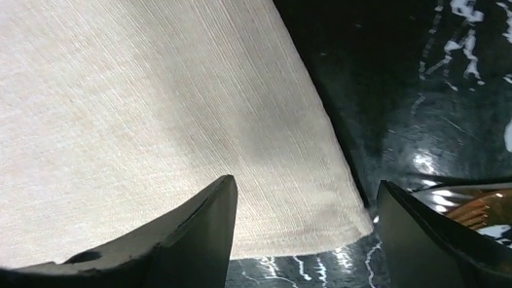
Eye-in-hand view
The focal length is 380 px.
Query: Does aligning the hand with the fork at (508, 205) involve moving right?
Result: yes
Query: How far apart are the fingertips and the large plain beige woven napkin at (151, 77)? Roughly is fine. Don't use digits.
Result: seven centimetres
Query: I'd like the distance from the camera to the fork at (508, 205). Roughly is fine. Don't use digits.
Result: sixteen centimetres
